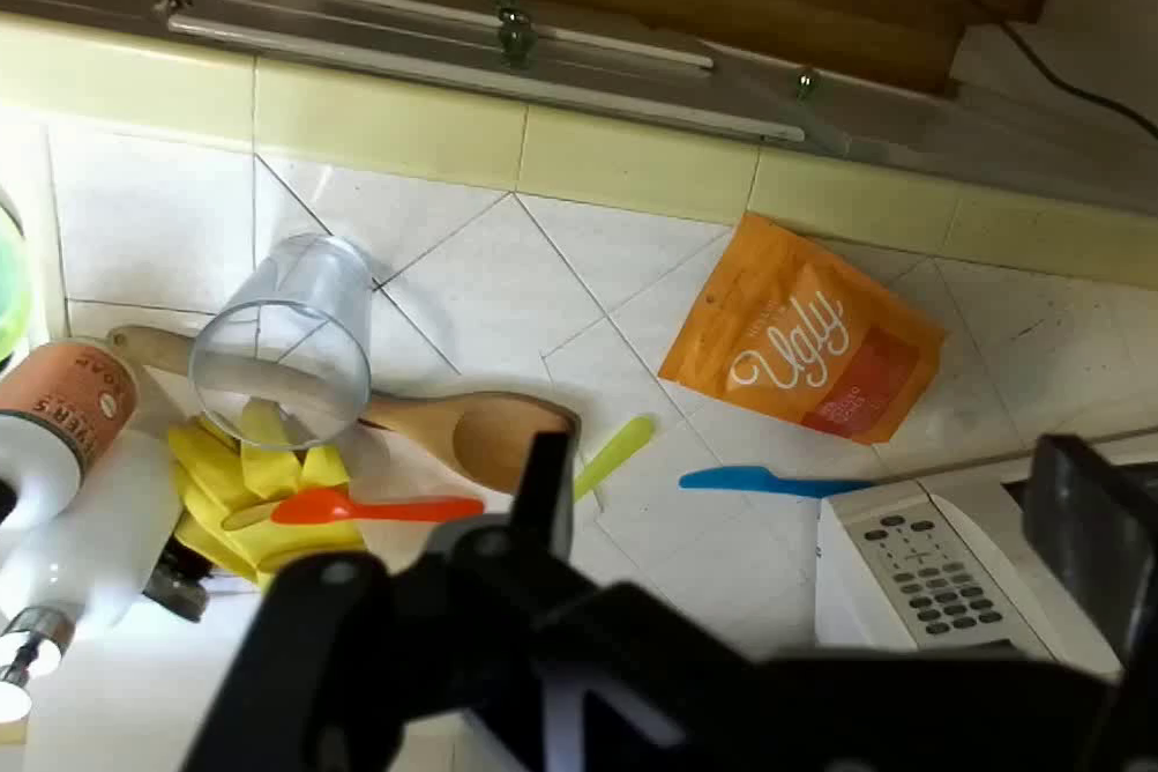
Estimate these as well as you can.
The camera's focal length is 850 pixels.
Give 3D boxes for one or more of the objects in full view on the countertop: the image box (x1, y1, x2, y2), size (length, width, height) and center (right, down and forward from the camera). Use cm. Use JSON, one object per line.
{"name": "clear glass cup", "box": [189, 233, 374, 451], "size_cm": [8.3, 8.2, 13.4], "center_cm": [-15.8, -3.5, 49.7]}
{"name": "orange snack pouch", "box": [659, 215, 944, 444], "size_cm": [16.6, 13.0, 4.4], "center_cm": [16.4, -2.8, 59.6]}

